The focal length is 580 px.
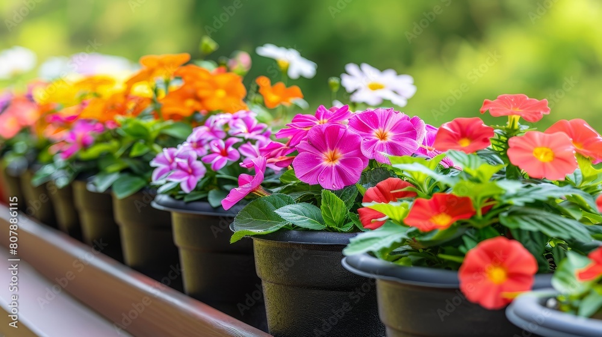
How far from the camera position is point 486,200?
0.42 metres

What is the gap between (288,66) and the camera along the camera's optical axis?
1.02m

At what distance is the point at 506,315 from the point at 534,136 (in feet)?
0.45

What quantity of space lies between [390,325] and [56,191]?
3.74 ft

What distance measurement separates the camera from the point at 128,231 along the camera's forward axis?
1042 mm

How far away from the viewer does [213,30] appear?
3.09 meters

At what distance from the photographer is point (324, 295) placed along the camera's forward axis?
1.83ft

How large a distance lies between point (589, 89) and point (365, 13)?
40.2 inches

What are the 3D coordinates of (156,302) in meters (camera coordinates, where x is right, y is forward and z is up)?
(-0.20, 0.83, -0.19)

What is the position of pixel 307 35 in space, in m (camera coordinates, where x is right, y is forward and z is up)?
(0.03, 2.78, 0.64)

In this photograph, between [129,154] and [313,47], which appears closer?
[129,154]

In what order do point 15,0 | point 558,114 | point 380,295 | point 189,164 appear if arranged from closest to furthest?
point 380,295, point 189,164, point 558,114, point 15,0

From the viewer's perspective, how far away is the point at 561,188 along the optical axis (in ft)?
1.36

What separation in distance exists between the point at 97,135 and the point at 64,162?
0.12 m

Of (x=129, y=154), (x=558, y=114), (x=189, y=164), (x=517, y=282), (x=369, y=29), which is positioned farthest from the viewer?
(x=369, y=29)

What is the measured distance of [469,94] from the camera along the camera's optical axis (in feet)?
7.25

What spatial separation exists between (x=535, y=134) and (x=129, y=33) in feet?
12.5

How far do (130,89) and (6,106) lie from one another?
0.97m

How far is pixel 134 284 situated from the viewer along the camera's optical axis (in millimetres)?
902

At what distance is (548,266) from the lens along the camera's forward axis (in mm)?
413

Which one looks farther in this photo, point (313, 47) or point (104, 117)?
point (313, 47)

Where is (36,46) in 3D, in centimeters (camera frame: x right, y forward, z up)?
(-179, 394, 83)

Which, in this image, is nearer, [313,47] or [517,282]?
[517,282]
